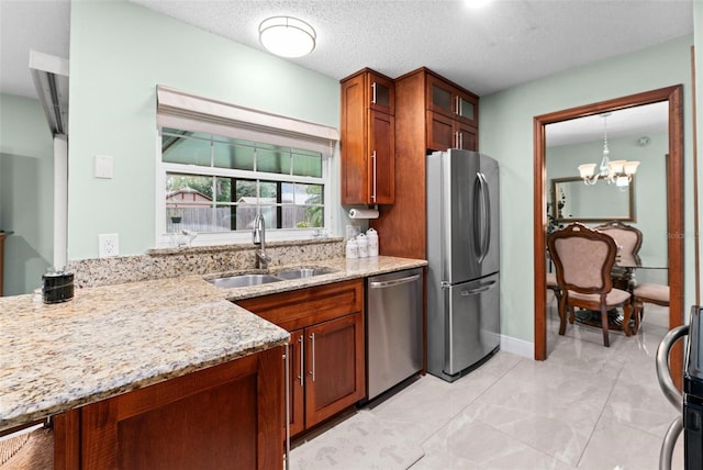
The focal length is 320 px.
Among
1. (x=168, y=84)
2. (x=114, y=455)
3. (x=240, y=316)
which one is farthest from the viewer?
(x=168, y=84)

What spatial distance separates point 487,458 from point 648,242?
492 centimetres

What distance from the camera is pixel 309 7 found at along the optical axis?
1829mm

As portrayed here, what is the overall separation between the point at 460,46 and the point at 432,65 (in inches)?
11.8

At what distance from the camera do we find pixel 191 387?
2.71ft

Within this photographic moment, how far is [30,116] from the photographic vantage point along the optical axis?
303cm

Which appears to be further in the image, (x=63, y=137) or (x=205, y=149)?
(x=63, y=137)

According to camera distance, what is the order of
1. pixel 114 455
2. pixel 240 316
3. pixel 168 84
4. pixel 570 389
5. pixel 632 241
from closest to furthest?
pixel 114 455 → pixel 240 316 → pixel 168 84 → pixel 570 389 → pixel 632 241

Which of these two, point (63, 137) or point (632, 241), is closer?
point (63, 137)

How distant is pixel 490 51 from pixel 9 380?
293 centimetres

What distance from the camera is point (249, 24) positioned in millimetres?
1990

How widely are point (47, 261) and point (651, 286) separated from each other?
6.24 m

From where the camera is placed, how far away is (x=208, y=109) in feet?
6.64

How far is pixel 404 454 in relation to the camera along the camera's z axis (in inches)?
65.9

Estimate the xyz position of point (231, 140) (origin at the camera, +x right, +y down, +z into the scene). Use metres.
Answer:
(-0.86, -0.68, 2.29)

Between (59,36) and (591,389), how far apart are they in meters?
4.33

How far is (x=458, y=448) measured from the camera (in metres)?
1.72

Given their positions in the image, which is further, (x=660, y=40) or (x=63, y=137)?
(x=63, y=137)

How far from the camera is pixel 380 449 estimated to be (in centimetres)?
171

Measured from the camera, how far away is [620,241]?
4.27 meters

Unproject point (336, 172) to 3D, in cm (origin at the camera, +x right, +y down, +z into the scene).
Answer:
(-13, -54, 281)

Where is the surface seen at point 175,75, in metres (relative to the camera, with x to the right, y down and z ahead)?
(-1.07, -0.97, 1.96)

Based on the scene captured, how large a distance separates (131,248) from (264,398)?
1395 mm
